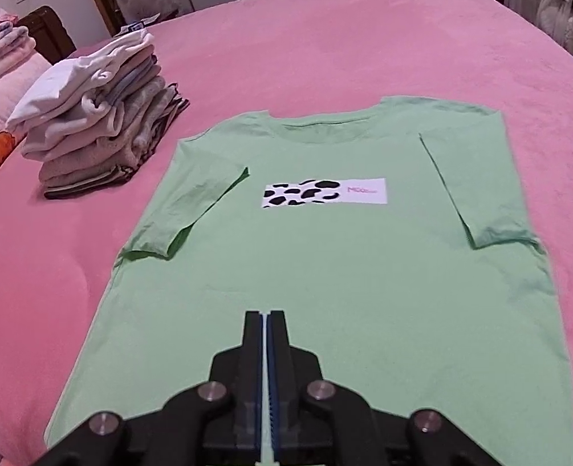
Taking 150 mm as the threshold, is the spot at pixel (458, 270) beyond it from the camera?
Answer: yes
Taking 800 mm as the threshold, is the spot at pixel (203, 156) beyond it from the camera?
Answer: no
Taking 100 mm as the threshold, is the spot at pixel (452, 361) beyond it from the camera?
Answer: yes
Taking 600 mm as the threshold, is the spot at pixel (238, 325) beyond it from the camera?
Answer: no
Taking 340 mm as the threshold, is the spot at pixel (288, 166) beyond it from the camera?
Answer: yes
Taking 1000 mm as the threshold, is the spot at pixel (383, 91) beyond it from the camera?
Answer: no
